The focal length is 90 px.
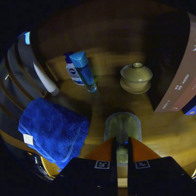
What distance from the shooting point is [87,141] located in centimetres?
18.5

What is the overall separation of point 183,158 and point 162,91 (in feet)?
0.649

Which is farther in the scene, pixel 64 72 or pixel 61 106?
pixel 64 72

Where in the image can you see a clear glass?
(123, 127)

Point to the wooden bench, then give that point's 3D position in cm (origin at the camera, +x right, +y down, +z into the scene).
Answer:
(173,133), at (16.4, 9.5, 13.4)

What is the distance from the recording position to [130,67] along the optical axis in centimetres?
21.1

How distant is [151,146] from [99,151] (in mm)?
129

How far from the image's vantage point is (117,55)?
0.225m

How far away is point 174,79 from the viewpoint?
0.300 ft

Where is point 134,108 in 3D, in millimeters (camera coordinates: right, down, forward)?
(90, 29, 205)

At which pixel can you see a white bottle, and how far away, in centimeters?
[72, 71], 25.4 centimeters

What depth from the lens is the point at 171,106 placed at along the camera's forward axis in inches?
5.69

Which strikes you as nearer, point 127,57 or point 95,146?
point 95,146

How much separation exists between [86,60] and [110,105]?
142 mm

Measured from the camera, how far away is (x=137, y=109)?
0.201m

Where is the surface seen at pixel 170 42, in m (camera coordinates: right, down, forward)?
(0.104, -0.108, 0.079)

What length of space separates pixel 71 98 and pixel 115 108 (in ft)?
0.487

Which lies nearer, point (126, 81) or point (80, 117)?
point (80, 117)

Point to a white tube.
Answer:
[46, 78]

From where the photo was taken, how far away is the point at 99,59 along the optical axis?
250 mm

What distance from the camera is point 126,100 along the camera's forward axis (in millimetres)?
226
